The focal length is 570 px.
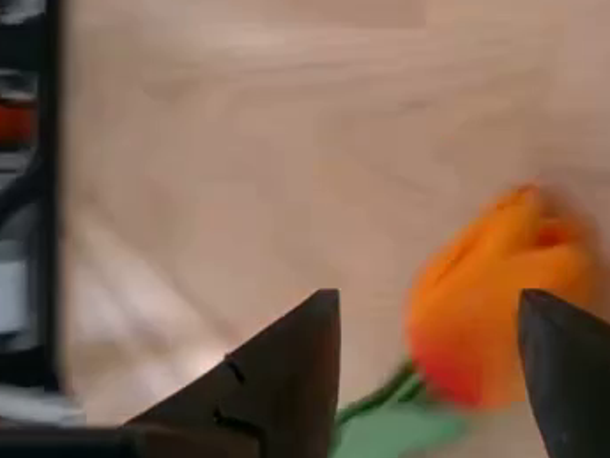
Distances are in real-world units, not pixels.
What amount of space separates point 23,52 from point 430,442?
0.61 meters

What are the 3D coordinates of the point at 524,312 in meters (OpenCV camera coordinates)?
(0.039, 0.015, 0.099)

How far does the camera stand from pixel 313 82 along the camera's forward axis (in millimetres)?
217

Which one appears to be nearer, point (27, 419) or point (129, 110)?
point (129, 110)

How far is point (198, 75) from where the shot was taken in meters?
0.31

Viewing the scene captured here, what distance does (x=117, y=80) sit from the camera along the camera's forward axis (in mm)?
450

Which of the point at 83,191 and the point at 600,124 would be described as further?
the point at 83,191

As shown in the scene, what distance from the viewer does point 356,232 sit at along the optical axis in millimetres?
198

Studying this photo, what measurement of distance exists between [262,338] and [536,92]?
93 mm

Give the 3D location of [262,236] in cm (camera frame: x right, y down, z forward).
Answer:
(-1.8, 0.3, 25.8)

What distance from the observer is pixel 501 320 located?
113 millimetres

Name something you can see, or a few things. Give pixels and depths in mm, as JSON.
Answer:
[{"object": "orange bloom", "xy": [490, 297], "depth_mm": 113}]

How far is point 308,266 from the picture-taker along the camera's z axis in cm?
22.5

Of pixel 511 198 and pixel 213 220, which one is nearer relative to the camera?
pixel 511 198

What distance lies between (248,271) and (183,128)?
0.11 metres

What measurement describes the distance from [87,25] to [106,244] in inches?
7.98

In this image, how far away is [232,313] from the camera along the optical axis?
0.939ft

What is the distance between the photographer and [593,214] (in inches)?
4.76
